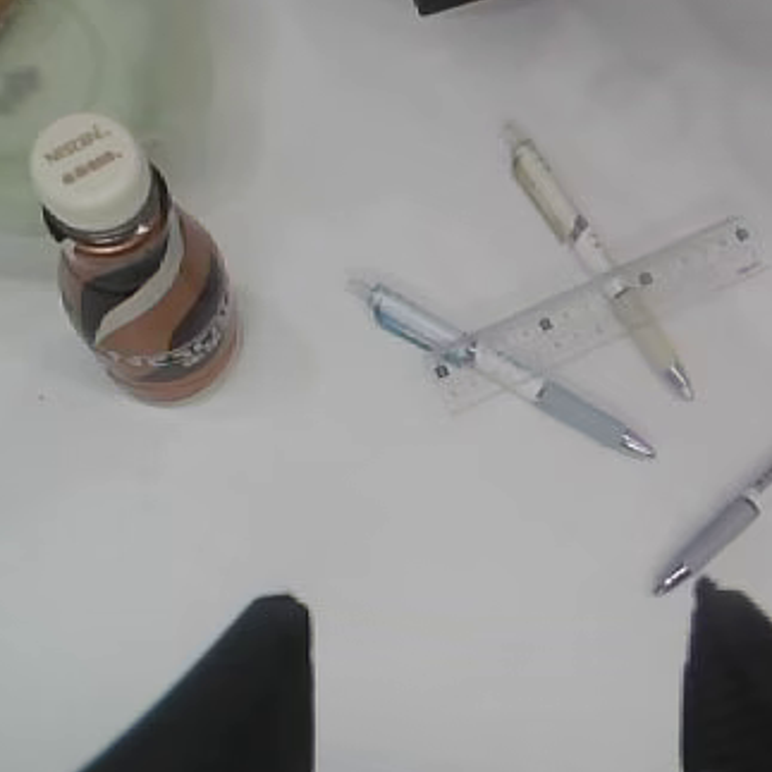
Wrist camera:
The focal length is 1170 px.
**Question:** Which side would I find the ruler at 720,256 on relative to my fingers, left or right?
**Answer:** right

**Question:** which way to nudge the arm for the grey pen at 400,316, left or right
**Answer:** left

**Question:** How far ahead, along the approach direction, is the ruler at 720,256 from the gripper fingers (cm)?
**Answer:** 41.1 centimeters

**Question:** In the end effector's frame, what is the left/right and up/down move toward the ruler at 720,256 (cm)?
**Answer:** 10.3 centimeters to the right and 7.2 centimeters down

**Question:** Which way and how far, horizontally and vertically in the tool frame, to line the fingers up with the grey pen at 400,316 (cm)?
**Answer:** 3.9 centimeters to the left and 8.9 centimeters down

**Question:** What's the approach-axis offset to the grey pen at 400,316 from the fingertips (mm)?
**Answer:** 379 millimeters

